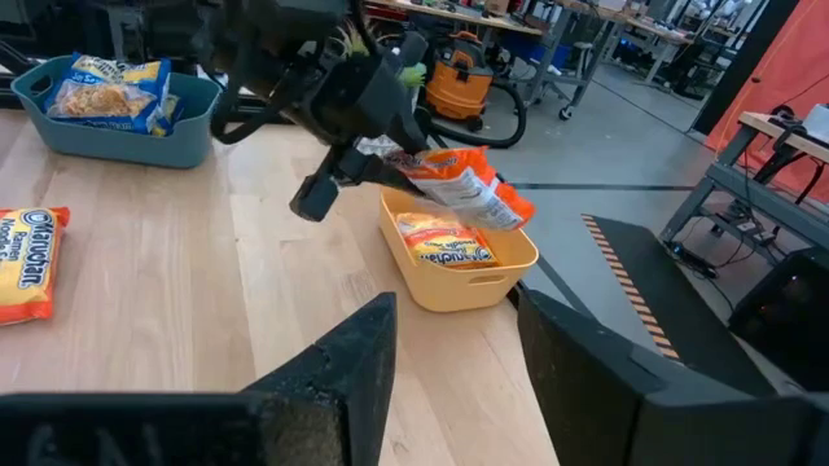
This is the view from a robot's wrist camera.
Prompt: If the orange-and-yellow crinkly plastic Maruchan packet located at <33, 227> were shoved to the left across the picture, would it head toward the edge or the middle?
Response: the edge

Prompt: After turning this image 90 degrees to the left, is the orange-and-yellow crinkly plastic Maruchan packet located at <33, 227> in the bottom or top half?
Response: bottom

